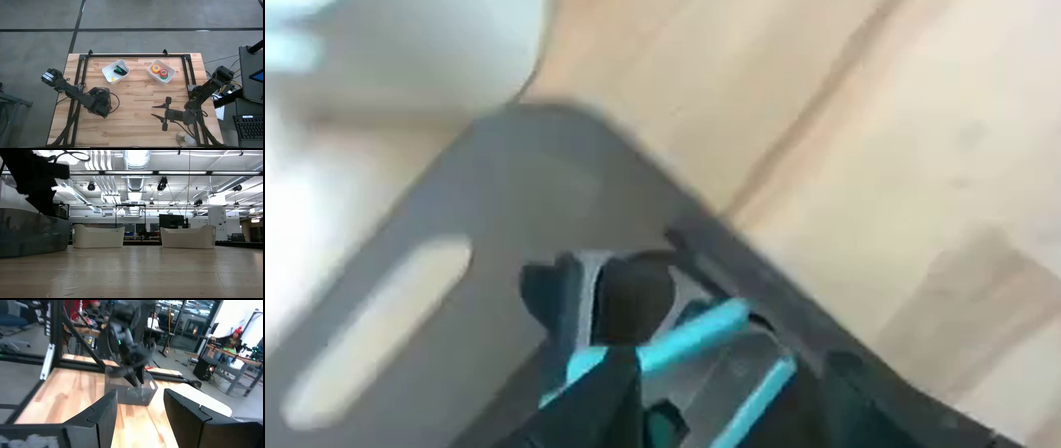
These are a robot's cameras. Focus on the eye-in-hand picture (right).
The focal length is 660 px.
Input: how far r the fingers from the translucent grey bin at (405, 299)
(Unit: cm) Roughly is fine. Leave out the unit.
Output: 16
